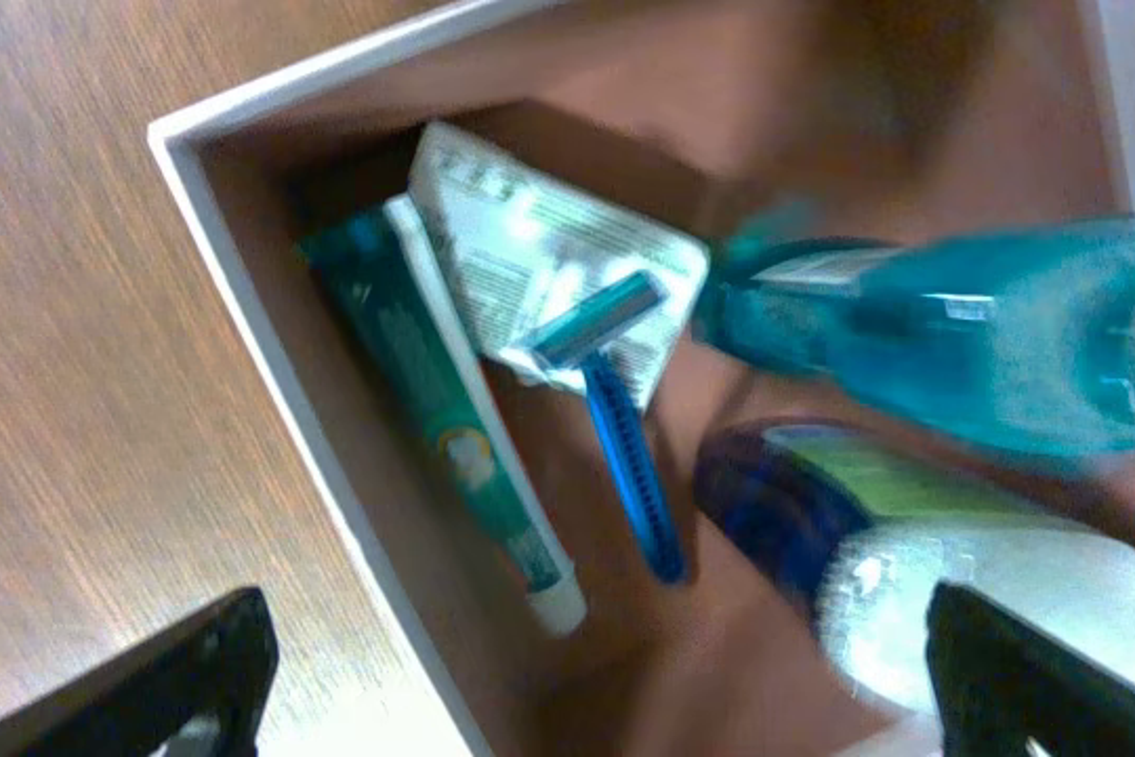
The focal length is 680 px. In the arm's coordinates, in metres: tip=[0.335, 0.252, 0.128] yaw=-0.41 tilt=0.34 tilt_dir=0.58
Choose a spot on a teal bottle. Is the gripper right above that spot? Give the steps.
Teal bottle: at (1056, 339)
Going straight down, the gripper lands at: (517, 443)
Gap right in the picture ≈ 0.068 m
Gap up in the picture ≈ 0.040 m
Picture right, in the arm's axes = (cos(yaw), sin(yaw)) = (cos(-0.41), sin(-0.41)) = (0.917, -0.399)
Picture up, in the arm's axes = (-sin(yaw), cos(yaw)) = (0.399, 0.917)
Move = gap right × picture right + gap up × picture up = 0.068 × (0.917, -0.399) + 0.040 × (0.399, 0.917) = (0.078, 0.010) m
Goal = tip + move = (0.335, 0.252) + (0.078, 0.010) = (0.413, 0.262) m
Distance to move = √(0.078² + 0.010²) = 0.079 m
Lined up (within 0.02 m)? 0.079 ≥ 0.02, so no
